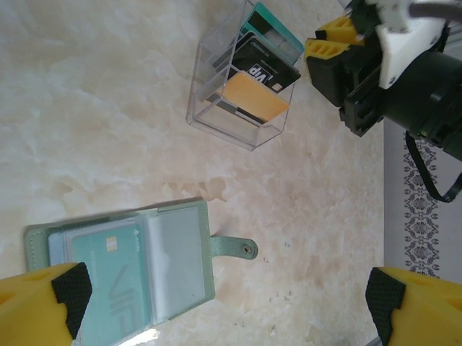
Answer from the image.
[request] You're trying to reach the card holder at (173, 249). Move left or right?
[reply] That's left.
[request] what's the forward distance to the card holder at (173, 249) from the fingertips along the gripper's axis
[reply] 5.4 inches ahead.
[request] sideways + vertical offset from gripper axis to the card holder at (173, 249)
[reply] Shift 2.0 inches left and 4.2 inches down.
